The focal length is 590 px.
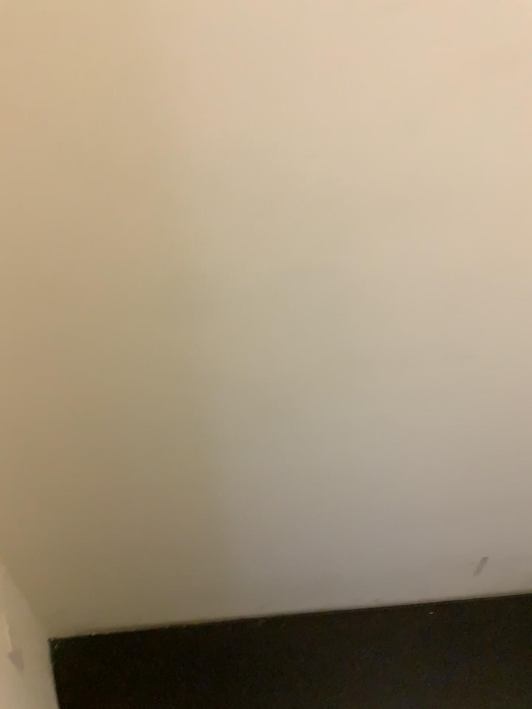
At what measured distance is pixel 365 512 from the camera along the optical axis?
1267 mm

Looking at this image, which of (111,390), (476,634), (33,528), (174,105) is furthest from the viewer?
(476,634)

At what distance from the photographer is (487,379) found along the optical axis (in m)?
1.04

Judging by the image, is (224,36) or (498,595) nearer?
(224,36)

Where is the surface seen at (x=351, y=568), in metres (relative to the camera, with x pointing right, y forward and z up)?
(0.21, 1.40, -0.53)

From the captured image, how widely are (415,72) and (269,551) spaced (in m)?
1.02

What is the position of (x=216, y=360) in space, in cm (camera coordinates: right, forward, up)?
(-8, 97, -2)

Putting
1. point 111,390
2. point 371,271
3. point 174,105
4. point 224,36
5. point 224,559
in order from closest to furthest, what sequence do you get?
1. point 224,36
2. point 174,105
3. point 371,271
4. point 111,390
5. point 224,559

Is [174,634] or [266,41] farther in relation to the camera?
[174,634]

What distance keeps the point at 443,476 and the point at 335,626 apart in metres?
0.55

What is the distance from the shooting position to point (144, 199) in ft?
2.59

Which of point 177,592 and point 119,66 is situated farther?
point 177,592

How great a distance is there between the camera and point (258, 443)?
1.11m

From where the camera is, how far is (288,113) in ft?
2.39

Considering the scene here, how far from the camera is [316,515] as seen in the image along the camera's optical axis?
4.13ft

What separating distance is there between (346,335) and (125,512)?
1.99 feet

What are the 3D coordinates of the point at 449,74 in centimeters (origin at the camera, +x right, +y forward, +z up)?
(22, 71, 33)

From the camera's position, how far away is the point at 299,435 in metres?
1.10

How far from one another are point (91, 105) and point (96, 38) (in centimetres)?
7

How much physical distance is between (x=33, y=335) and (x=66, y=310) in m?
0.07

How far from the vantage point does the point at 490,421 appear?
1.11 metres

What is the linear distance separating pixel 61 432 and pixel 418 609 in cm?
102

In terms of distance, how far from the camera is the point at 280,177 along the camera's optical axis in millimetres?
782
